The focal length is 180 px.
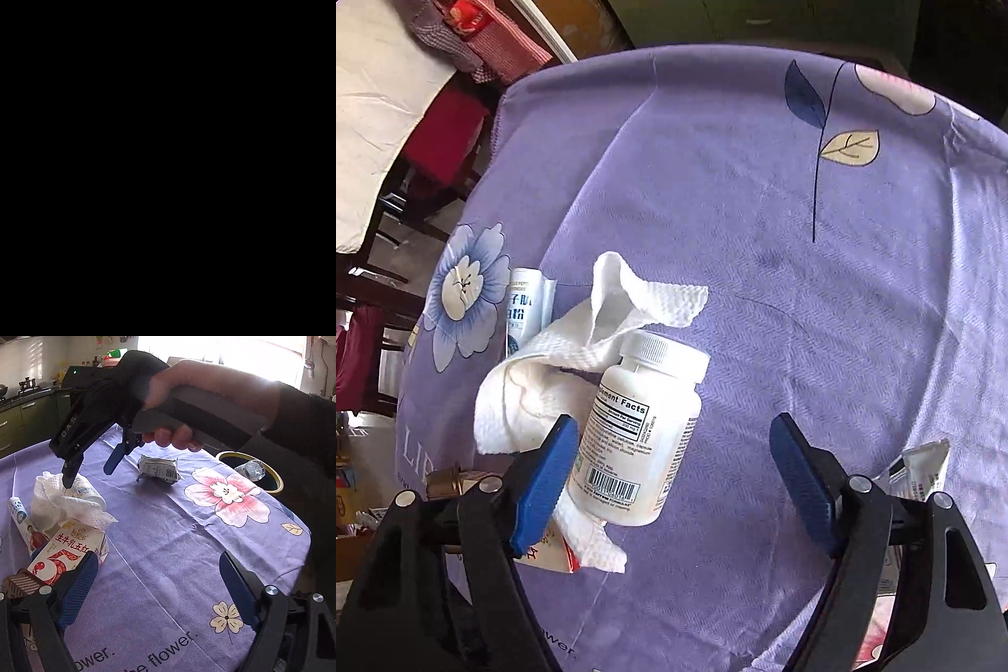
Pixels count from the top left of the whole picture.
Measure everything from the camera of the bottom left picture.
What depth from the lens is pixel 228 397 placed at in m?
0.12

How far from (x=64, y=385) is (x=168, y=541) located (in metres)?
0.23

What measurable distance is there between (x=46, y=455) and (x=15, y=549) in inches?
10.80

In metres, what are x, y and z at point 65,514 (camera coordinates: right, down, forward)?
(-0.121, 0.011, 0.189)

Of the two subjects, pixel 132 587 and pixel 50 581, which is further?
pixel 132 587

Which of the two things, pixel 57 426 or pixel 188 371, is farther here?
pixel 57 426

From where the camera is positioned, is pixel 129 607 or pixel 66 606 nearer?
pixel 66 606

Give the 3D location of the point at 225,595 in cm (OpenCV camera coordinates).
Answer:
(6.6, 10.1, 17.6)

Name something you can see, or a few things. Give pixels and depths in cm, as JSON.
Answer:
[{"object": "crushed silver pouch", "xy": [157, 467], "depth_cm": 29.3}, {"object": "small tube", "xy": [21, 516], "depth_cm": 18.1}, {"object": "purple flowered tablecloth", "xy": [160, 537], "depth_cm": 22.8}, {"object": "yellow-rimmed bin", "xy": [275, 478], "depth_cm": 51.7}, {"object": "red-and-white milk carton", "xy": [65, 552], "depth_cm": 15.3}]

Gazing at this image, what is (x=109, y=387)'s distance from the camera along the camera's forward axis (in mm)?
123

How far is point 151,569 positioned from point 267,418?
0.19 metres

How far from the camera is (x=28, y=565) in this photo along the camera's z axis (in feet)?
0.53

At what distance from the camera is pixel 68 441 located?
0.14 m

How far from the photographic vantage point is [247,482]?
1.189 ft

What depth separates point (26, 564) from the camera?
0.532ft

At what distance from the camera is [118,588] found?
169 mm

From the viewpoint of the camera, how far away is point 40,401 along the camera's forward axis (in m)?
1.18

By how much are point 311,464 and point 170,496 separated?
0.80 metres
